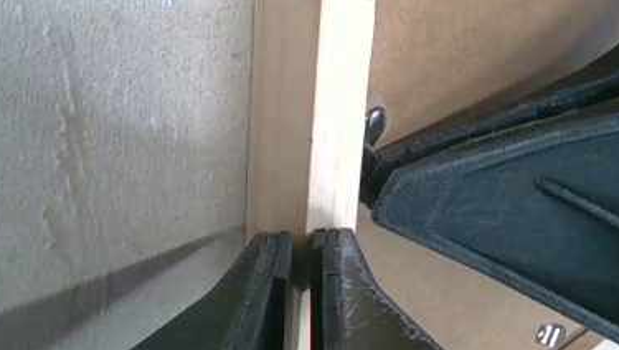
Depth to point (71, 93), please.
4.9 inches

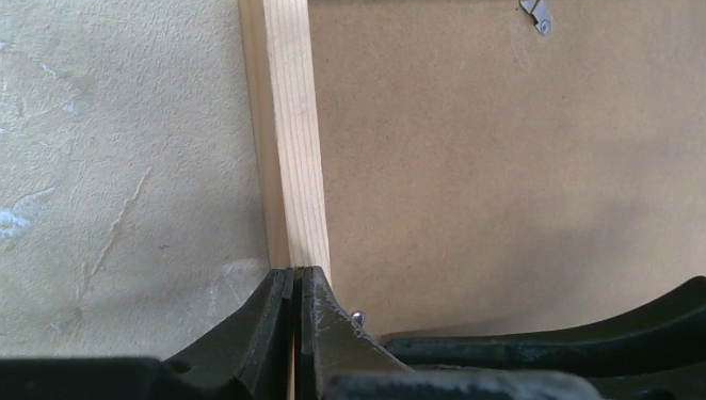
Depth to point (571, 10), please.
8.3 inches

